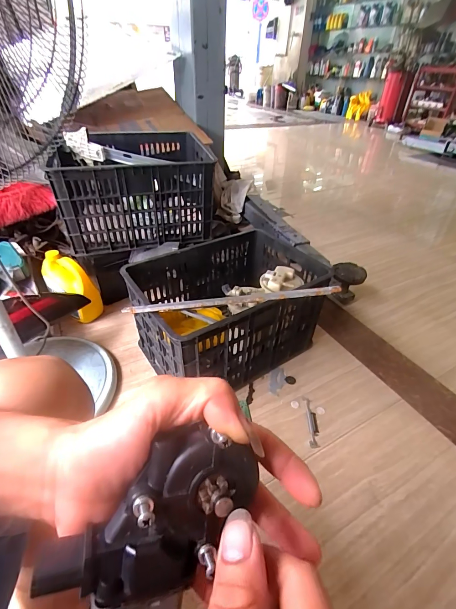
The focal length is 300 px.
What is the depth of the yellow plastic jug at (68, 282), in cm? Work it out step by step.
Edge pixels: (44, 253), (102, 313)
Physical size ≈ 27.5 cm
Size in pixels = √((102 − 44)² + (313 − 253)²) = 83 px
Distance from the camera = focal length × physical size ÷ size in pixels = 300 × 27.5 ÷ 83 = 99.4 cm
